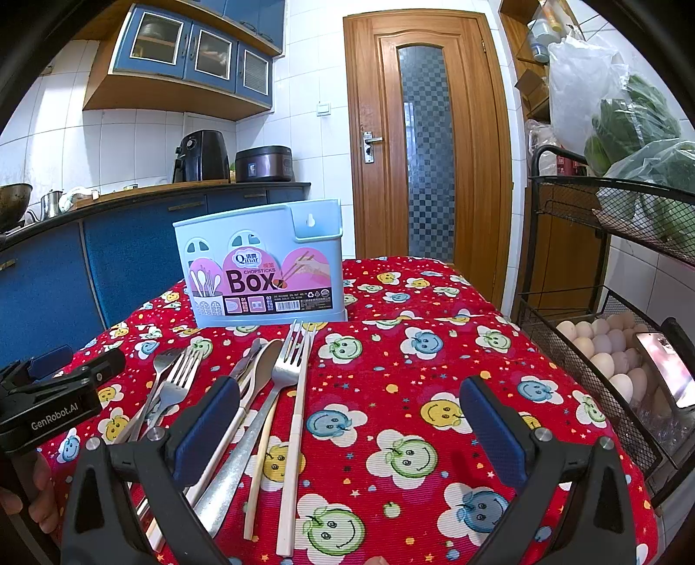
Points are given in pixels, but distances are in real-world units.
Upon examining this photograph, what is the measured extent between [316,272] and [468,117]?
136.1 centimetres

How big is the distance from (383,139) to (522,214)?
0.837 meters

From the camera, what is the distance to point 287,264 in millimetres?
261

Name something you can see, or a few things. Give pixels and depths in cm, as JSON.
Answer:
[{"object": "thin cream chopstick", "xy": [260, 469], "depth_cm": 12.5}, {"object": "tabletop", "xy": [413, 383], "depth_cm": 18.8}, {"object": "utensil holder", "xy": [260, 278], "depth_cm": 26.2}, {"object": "steel spoon", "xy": [265, 370], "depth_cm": 20.8}, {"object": "slim cream handle", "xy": [298, 417], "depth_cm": 14.9}, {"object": "steel fork", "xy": [286, 370], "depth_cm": 20.2}]

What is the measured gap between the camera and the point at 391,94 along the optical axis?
1.083 metres

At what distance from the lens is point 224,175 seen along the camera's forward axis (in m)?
1.009

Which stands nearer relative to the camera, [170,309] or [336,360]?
[336,360]

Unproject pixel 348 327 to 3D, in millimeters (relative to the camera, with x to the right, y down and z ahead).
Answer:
(0, 25, 261)

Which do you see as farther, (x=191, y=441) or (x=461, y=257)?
(x=461, y=257)

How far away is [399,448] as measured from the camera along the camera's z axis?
0.134 m

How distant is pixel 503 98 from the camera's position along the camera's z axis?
0.913 m

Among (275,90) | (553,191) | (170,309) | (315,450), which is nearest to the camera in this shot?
(315,450)

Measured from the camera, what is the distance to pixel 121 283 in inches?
19.89

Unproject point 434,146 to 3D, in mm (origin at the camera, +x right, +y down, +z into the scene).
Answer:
(444, -803, 1156)

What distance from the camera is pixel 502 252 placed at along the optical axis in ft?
4.097

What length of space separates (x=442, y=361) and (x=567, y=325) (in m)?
0.244

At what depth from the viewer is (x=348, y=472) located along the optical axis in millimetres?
123

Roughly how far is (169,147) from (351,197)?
3.459 feet
